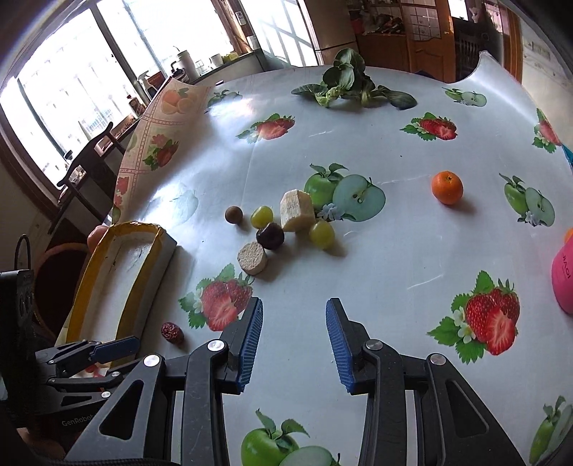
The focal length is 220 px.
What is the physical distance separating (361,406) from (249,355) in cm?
10.5

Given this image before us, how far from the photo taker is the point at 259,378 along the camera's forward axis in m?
0.158

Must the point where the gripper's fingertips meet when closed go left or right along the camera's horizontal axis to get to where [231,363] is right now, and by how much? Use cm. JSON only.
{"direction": "left", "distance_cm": 2.4}

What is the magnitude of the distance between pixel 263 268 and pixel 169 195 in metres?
0.250

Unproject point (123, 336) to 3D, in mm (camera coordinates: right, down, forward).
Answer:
(-194, 102, 182)

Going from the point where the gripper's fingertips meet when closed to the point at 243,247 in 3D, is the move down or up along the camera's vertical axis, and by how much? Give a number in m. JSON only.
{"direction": "up", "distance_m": 0.036}

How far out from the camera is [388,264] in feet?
0.590

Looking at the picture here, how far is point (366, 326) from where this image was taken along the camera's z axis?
15.7 cm

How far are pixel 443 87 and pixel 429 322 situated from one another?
1.494 feet

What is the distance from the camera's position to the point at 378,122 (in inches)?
10.55

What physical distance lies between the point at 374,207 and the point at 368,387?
0.184 meters

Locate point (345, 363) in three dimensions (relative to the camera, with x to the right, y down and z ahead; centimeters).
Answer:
(2.1, 4.6, 7.7)

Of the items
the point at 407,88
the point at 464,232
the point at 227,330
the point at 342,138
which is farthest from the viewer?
the point at 407,88

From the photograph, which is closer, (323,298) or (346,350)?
(346,350)

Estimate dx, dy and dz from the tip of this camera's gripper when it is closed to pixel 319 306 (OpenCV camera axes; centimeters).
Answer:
(2.2, 1.3, 5.1)

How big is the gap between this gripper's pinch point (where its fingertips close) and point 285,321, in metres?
0.060

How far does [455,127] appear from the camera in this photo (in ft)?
0.743

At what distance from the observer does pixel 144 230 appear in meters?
0.287

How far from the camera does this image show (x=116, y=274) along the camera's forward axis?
293 mm

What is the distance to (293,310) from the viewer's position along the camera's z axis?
0.610 ft

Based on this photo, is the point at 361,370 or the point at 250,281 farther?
the point at 250,281

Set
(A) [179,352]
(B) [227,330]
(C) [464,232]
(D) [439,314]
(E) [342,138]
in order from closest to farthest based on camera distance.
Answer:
(B) [227,330] → (D) [439,314] → (C) [464,232] → (A) [179,352] → (E) [342,138]

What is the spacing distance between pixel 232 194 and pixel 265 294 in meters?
0.150

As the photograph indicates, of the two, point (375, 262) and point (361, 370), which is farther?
point (375, 262)

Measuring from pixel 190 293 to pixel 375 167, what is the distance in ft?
0.852

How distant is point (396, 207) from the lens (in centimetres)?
20.6

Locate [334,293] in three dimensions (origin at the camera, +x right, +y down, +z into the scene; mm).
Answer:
(36, 39, 183)
